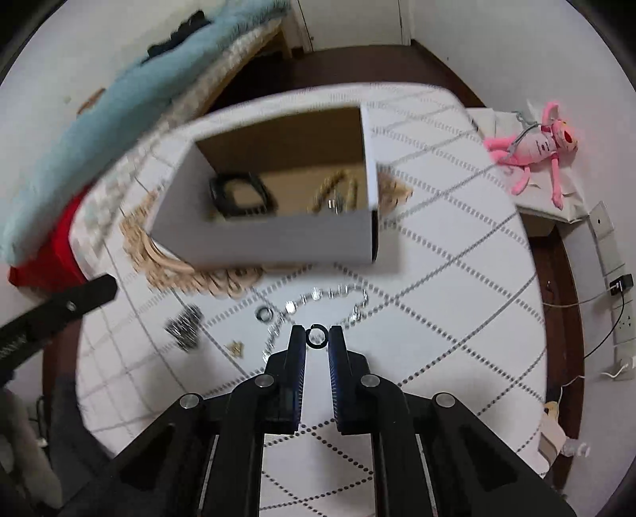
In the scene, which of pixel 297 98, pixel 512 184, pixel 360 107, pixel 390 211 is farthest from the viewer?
pixel 512 184

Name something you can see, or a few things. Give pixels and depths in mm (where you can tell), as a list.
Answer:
- black wristband (241, 195): 242 mm
- dark ring (263, 315)
- pink plush toy (537, 147)
- white cardboard box (270, 239): 161 mm
- silver chain (329, 293)
- beaded bracelet (332, 191)

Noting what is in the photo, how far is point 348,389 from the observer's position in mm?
75

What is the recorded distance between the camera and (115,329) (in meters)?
0.216

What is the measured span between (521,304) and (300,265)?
18.7 cm

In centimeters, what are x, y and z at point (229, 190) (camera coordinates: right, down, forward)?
(-9.5, -8.7, 24.9)

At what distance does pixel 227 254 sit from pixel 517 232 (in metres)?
0.255

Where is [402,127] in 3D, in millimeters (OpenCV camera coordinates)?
(101, -168, 241)

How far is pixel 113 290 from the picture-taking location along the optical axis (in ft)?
0.377

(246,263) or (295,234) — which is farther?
(246,263)

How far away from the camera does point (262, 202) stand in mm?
231

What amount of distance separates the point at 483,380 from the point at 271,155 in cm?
27.1

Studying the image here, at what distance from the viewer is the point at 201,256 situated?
0.631 feet

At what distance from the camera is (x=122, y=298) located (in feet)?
0.758

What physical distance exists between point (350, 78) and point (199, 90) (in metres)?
0.989

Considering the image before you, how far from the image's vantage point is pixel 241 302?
0.641 ft

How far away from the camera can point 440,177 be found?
0.667 ft

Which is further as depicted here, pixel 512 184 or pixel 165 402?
pixel 512 184
